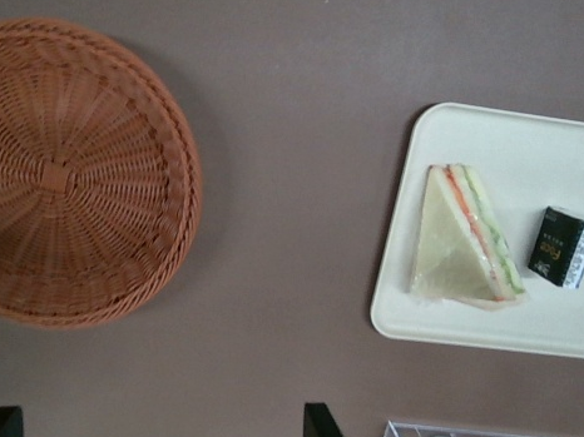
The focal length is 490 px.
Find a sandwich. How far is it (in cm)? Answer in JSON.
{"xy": [464, 264], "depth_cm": 53.1}
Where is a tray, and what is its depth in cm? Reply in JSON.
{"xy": [537, 163], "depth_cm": 51.0}
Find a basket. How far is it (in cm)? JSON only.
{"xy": [44, 173], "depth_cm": 49.0}
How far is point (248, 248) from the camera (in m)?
0.530
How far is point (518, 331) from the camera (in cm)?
56.8
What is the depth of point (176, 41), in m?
0.468
